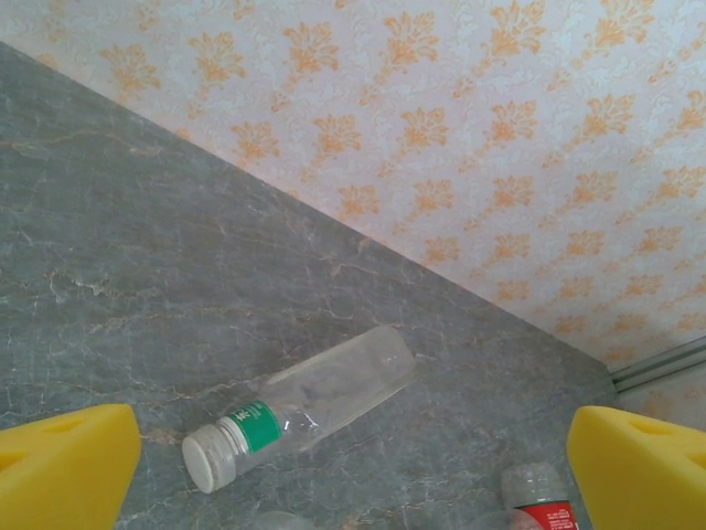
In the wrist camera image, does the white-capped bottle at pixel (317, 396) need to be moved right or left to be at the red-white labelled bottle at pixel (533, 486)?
right
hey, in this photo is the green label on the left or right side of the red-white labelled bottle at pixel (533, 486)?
left
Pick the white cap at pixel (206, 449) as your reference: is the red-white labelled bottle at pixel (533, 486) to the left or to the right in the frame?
right
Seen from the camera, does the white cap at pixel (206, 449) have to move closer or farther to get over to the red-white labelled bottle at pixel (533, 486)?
farther
